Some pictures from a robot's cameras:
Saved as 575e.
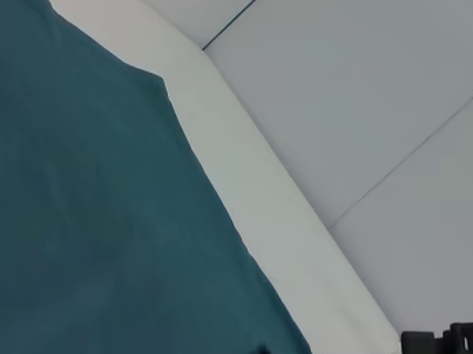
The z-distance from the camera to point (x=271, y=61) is forty-nine inches.
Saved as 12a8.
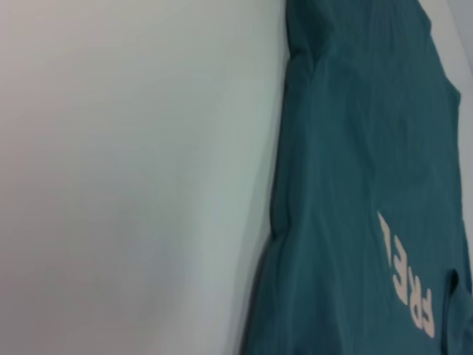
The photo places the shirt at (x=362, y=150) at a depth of fifteen inches.
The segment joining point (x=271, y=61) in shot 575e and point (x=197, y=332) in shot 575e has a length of thirty inches.
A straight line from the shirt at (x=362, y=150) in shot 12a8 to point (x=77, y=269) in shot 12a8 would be eleven inches long.
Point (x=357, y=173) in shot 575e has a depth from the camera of forty-three inches.
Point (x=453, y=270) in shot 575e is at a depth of thirty-nine inches.
